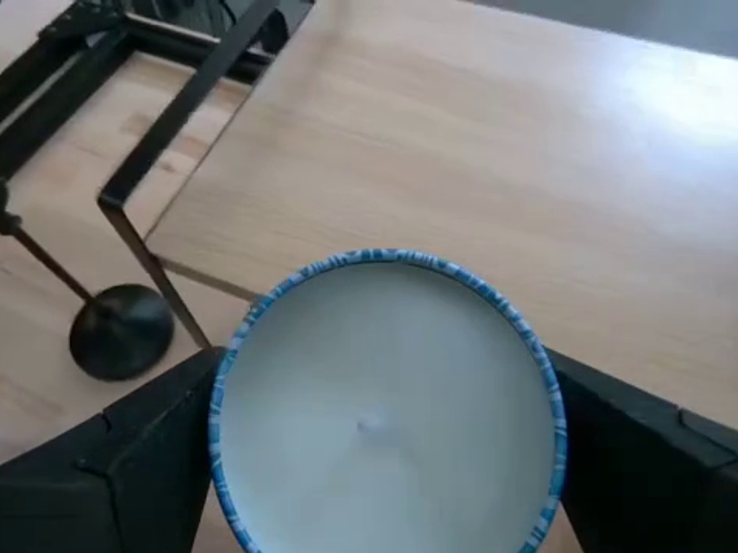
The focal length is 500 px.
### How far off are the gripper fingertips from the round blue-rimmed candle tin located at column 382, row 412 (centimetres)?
Estimated at 2.2cm.

